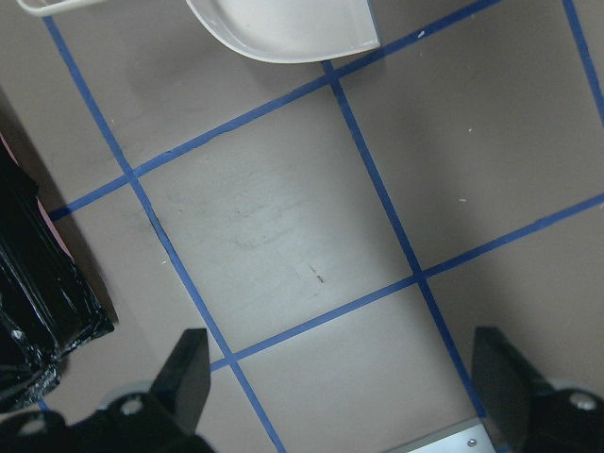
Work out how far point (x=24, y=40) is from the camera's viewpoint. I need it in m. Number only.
0.450

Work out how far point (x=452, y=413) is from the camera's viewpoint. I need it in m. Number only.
0.526

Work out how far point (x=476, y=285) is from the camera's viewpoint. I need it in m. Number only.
0.493

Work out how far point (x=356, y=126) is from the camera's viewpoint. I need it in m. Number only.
0.461

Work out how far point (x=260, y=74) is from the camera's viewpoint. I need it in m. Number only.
0.452

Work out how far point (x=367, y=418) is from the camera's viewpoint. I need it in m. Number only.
0.529

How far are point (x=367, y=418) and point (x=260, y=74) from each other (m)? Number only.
0.413

